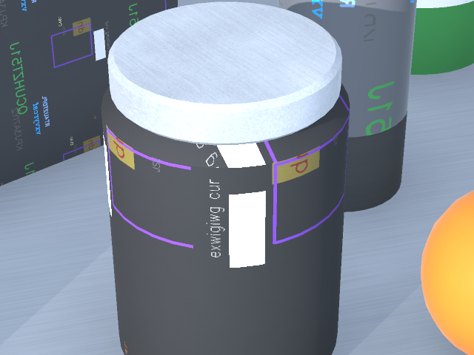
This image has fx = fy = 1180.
[request] Looking at this photo, what's the depth of the jar seen at (226, 181)? Tell me briefly.
[reply] About 37.5 cm from the camera.
[request] Depth of the spot at pixel (78, 35) from the viewer? Tell me briefly.
[reply] About 54.9 cm from the camera.
[request] Report the depth value at the spot at pixel (473, 100). Tell me briefly.
[reply] Estimated at 62.4 cm.
[request] Tell me: the spot at pixel (211, 98) or the spot at pixel (425, 44), which is nearer the camera? Answer in a sentence.
[reply] The spot at pixel (211, 98) is in front.
